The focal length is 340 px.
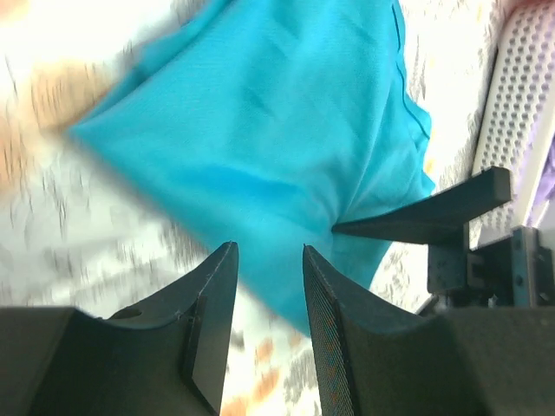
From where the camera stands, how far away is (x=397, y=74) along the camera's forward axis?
272 mm

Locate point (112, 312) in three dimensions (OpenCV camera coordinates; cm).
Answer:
(-7.6, 4.9, 16.3)

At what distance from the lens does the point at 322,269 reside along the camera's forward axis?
0.110 metres

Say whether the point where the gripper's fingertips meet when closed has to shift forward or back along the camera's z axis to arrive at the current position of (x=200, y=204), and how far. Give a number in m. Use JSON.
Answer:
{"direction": "forward", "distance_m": 0.026}

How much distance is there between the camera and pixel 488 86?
0.464m

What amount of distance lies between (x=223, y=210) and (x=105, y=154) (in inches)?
2.66

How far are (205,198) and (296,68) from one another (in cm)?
9.2

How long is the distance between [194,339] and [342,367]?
1.15 inches

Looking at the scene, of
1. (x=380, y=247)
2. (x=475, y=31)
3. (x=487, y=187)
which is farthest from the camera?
(x=475, y=31)

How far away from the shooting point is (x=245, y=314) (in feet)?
0.765

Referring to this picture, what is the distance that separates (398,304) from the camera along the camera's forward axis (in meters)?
0.452

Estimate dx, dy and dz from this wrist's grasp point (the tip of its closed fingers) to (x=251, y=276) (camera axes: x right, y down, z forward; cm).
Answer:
(-1.1, 2.4, 7.0)

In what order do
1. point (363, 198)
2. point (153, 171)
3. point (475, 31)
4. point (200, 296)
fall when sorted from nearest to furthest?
point (200, 296) < point (153, 171) < point (363, 198) < point (475, 31)

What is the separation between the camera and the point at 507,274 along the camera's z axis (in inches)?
7.89

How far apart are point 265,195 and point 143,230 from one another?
0.076 m

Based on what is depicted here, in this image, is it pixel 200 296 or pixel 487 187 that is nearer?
pixel 200 296

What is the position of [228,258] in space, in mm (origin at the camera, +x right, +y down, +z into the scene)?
(-15, 17, 123)

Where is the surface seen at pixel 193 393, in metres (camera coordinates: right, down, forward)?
(-0.016, 0.039, 0.071)

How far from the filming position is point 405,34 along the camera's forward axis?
27.1 centimetres

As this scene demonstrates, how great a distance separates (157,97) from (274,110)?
0.232 ft

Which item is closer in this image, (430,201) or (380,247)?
(430,201)

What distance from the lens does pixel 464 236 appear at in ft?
0.750

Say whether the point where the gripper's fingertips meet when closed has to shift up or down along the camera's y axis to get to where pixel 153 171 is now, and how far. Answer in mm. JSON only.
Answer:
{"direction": "up", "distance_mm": 36}

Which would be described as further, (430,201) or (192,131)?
(430,201)

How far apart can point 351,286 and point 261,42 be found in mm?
137

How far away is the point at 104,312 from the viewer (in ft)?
0.525

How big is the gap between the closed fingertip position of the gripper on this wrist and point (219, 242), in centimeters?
5.1
